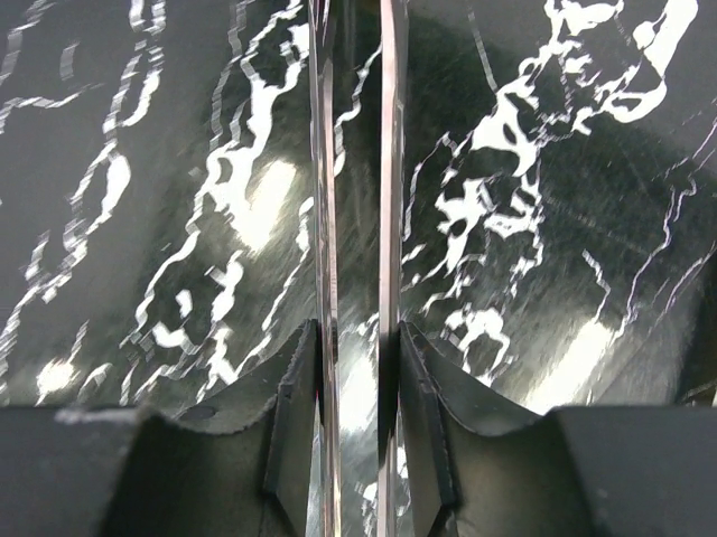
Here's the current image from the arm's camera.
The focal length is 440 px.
What's the camera depth reading for the point at x=482, y=318? Use centimetres. -> 19.7 centimeters
Compare the point at x=555, y=515 with the point at x=542, y=293: which one is closer to the camera? -> the point at x=555, y=515
Estimate depth: the point at x=129, y=119. Use centimetres. -> 19.6 centimeters
Does the point at x=229, y=257 lie beyond 10 centimeters of the camera? Answer yes or no. -> yes
Say the depth of the point at x=134, y=214. Use centimetres. -> 20.6 centimeters
Please estimate how far the point at x=291, y=118 lies from the point at x=229, y=257. Use centimetres. -> 7.0 centimeters
How far is the point at x=291, y=118 from me, looking through this camera? Use centimetres. -> 18.8 centimeters
